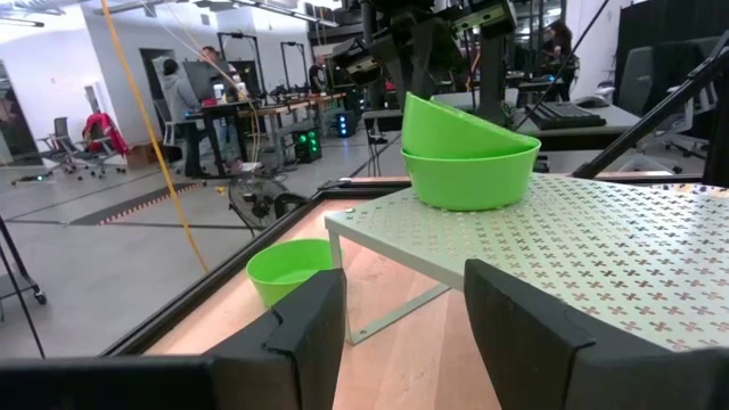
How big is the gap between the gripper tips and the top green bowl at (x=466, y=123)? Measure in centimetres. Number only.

21.0

